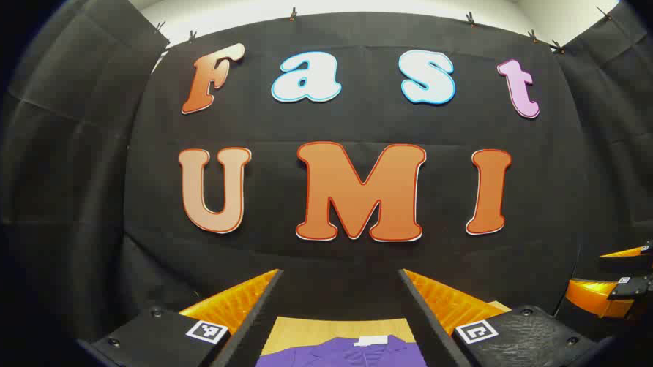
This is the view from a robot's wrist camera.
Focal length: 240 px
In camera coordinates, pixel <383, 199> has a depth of 67cm.
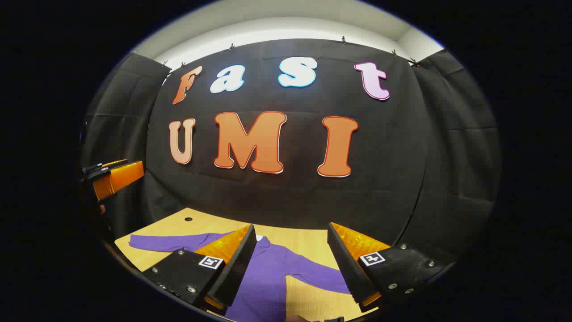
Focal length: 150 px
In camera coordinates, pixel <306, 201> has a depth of 68cm.
